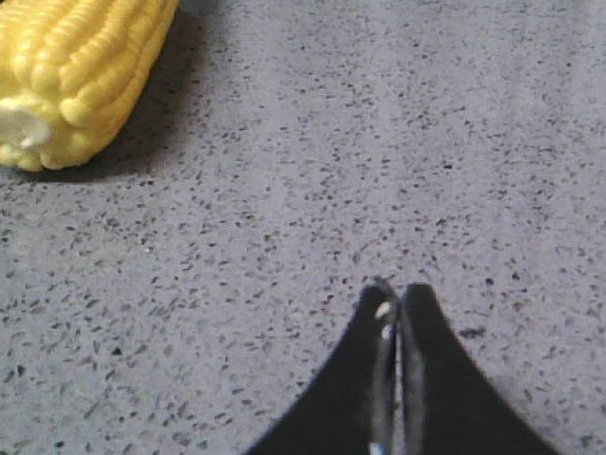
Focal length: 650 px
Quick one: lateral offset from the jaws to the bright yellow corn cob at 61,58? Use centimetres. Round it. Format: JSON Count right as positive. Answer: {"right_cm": -9}
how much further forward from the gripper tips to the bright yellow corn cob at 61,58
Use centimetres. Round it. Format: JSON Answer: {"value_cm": 9}
